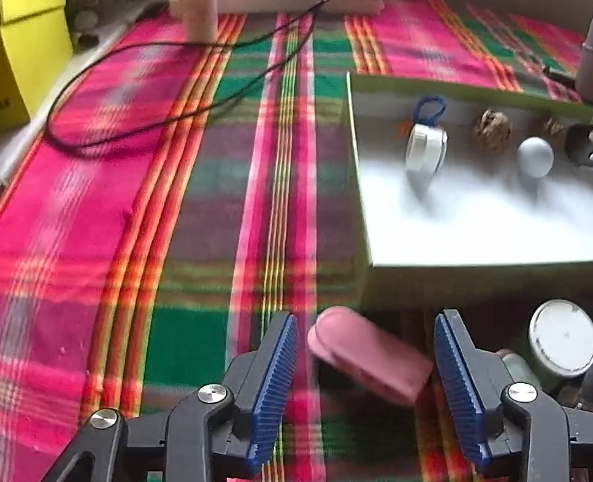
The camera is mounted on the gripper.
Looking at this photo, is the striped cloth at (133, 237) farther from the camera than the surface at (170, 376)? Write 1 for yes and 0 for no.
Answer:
1
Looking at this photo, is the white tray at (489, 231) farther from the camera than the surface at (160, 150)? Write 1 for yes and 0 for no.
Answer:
0
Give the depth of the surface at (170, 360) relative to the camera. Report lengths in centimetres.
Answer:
15 cm
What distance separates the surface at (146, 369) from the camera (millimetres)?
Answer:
149 mm
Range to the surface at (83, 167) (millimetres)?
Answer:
225 mm
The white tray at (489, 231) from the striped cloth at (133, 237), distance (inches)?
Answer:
8 in
